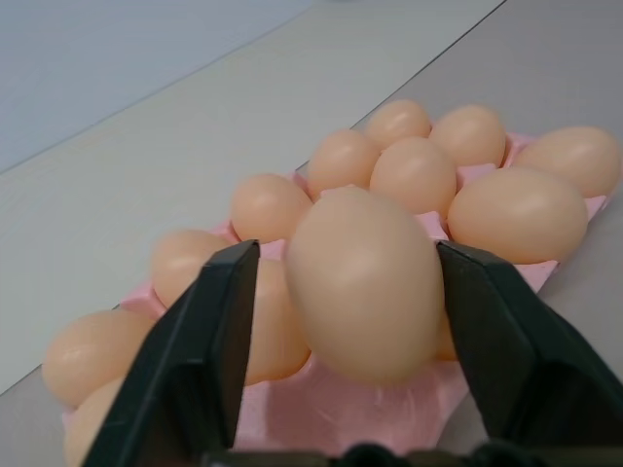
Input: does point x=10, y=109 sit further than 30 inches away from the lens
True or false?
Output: false
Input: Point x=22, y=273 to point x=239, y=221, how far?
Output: Best guess: 7.7 inches.
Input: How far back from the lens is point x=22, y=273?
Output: 10.5 inches or so.
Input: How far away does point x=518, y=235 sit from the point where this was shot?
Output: It's roughly 4.9 inches from the lens.
